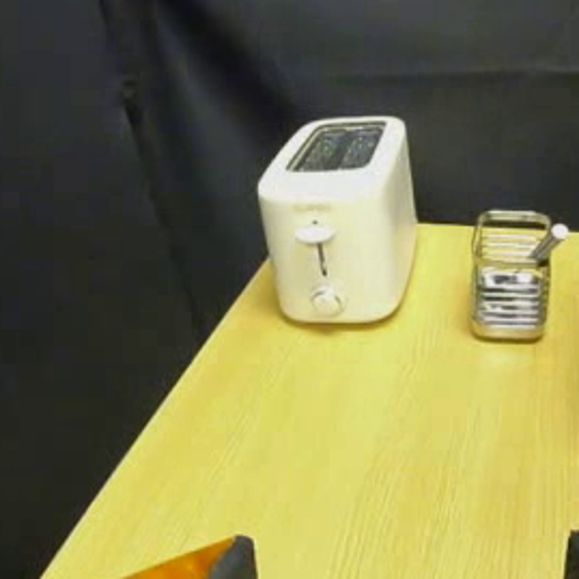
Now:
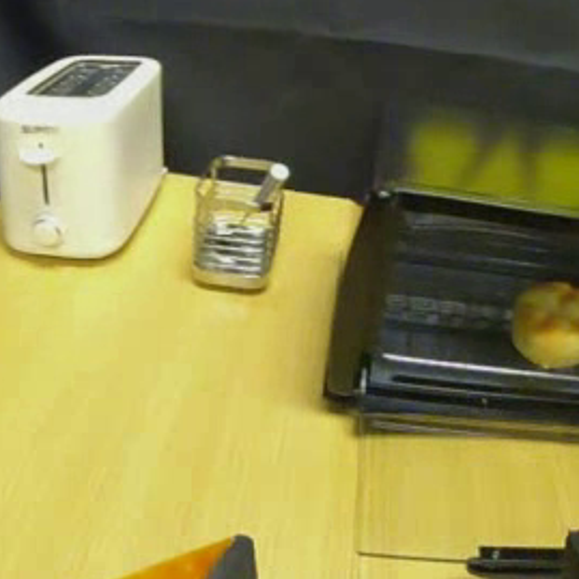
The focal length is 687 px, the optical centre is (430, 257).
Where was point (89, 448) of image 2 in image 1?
[411, 509]
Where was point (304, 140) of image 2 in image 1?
[546, 179]
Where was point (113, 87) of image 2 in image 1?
[368, 154]
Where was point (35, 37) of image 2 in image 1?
[263, 102]
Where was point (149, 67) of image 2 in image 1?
[394, 127]
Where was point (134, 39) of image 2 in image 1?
[364, 96]
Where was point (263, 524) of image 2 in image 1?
out of view
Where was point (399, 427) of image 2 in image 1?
out of view
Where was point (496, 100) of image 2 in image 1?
out of view
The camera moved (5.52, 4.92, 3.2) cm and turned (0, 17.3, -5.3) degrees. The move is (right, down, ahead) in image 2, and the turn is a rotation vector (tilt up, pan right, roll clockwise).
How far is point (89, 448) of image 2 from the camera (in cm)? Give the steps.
Same point in image 1: (411, 509)
Lens distortion: too large to triangulate
Depth by eye ≈ 38.4 cm
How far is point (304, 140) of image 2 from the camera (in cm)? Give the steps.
Same point in image 1: (546, 179)
Lens distortion: too large to triangulate
Depth by eye ≈ 85.6 cm
